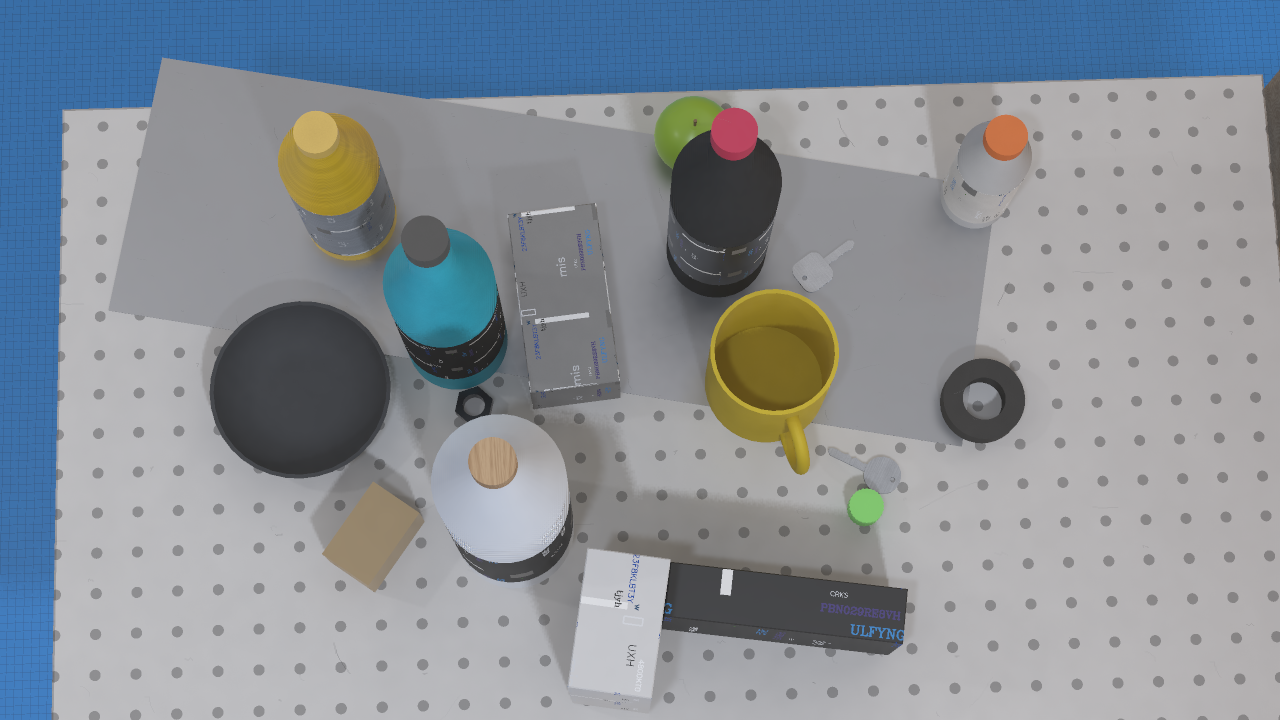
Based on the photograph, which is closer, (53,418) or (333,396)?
(333,396)

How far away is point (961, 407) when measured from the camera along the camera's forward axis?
1743mm

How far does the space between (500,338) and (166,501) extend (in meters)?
0.282

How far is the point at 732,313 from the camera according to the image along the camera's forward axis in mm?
1675

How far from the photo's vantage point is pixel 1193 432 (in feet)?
5.776

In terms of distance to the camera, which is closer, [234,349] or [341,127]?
[341,127]

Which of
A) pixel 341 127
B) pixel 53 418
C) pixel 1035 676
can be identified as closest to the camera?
pixel 341 127

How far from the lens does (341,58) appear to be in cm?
265.2

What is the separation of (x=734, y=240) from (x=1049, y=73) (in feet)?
3.744

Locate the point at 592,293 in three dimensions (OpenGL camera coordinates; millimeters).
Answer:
(-35, 49, -1710)

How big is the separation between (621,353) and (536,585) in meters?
0.186

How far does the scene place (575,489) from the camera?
174.8 cm

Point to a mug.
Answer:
[772,369]

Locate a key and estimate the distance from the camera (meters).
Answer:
(874, 471), 1.749 meters

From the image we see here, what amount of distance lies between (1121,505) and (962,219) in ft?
0.806

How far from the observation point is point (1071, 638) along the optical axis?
1.728 meters

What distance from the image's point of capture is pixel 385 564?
1698 millimetres

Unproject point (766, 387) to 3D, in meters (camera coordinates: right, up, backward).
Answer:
(0.095, -0.021, -1.760)

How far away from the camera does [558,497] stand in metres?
1.505
